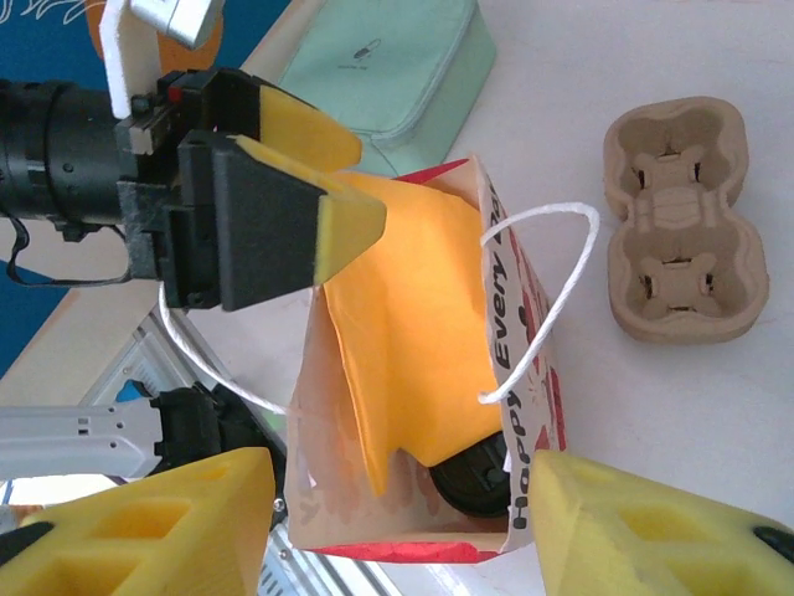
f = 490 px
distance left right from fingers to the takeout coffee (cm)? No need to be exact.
6 cm right
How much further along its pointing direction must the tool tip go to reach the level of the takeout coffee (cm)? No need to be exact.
19 cm
